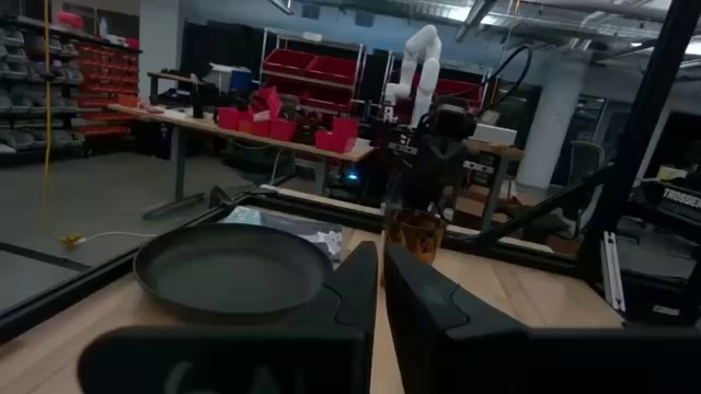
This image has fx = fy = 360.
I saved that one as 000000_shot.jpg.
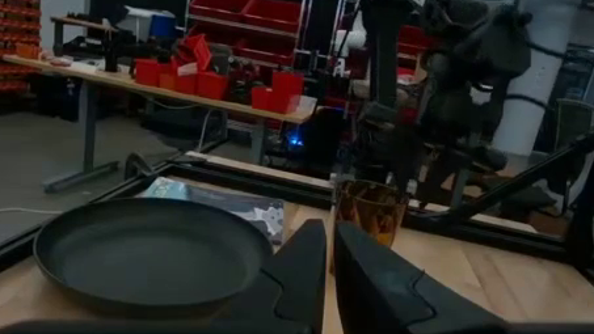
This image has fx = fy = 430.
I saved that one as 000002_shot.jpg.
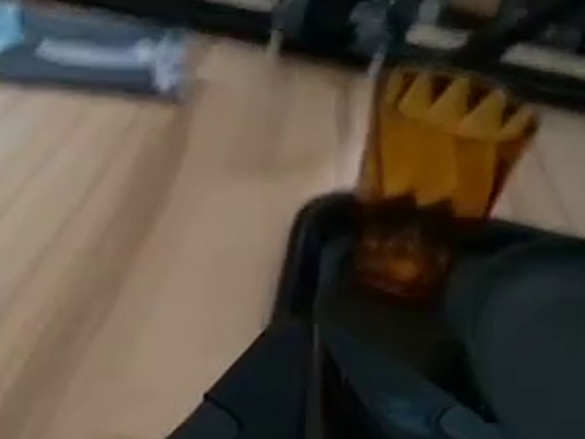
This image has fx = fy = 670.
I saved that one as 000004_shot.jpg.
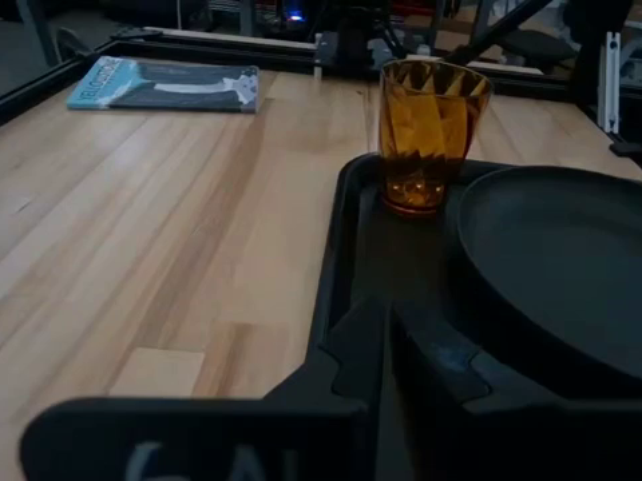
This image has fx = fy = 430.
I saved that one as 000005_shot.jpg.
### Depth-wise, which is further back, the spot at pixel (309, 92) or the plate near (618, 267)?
the spot at pixel (309, 92)

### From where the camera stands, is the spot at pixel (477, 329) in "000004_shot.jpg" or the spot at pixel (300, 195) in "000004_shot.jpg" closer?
the spot at pixel (477, 329) in "000004_shot.jpg"

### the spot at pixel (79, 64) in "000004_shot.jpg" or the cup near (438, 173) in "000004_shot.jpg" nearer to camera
the cup near (438, 173) in "000004_shot.jpg"

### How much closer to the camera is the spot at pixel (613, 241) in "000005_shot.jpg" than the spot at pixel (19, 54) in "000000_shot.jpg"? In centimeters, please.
282 cm

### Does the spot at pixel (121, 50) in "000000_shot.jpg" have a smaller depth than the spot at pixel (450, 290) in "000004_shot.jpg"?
no

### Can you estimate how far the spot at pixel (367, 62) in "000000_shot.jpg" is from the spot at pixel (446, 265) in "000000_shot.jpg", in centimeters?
435 cm

